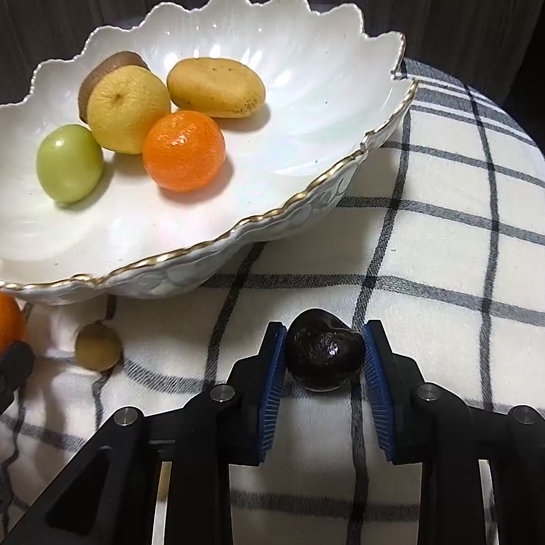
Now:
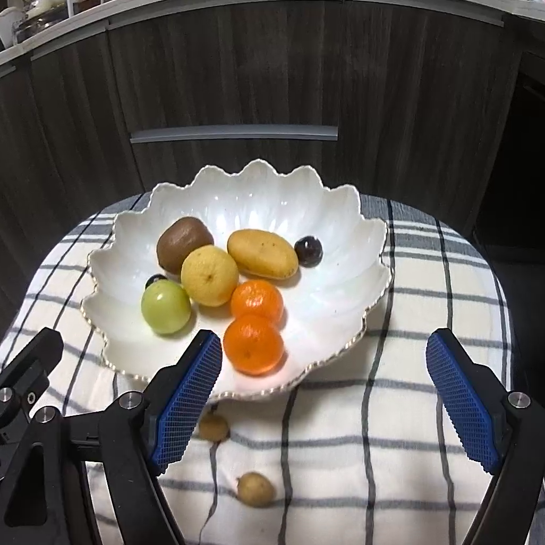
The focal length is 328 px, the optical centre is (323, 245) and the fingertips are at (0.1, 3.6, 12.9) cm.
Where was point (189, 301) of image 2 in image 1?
[102, 153]
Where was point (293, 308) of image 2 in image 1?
[249, 159]
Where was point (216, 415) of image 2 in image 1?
[106, 327]
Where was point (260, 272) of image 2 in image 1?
[205, 108]
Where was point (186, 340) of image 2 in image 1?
[90, 209]
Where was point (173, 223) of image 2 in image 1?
[103, 61]
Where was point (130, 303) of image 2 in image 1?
[30, 166]
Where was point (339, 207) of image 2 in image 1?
[333, 31]
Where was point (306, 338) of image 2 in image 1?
[259, 198]
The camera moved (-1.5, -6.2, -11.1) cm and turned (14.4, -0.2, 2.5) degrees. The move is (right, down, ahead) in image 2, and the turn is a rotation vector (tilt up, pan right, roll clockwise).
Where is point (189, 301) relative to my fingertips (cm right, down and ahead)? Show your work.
Same point in image 1: (102, 153)
Lens distortion: too large to triangulate
Estimated depth ≈ 28.2 cm
Right of the camera ≈ -12.3 cm
Down from the camera ≈ 5.2 cm
From the fingertips = (right, down, depth) - fingertips = (-12.3, 5.2, 28.2) - (0.1, 3.6, 12.9) = (-12.4, 1.6, 15.3) cm
Between the fingers? no
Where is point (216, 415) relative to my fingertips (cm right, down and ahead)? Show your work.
Same point in image 1: (106, 327)
Lens distortion: too large to triangulate
Estimated depth ≈ 22.0 cm
Right of the camera ≈ -8.2 cm
Down from the camera ≈ 13.2 cm
From the fingertips = (right, down, depth) - fingertips = (-8.2, 13.2, 22.0) - (0.1, 3.6, 12.9) = (-8.3, 9.6, 9.1) cm
Between the fingers? no
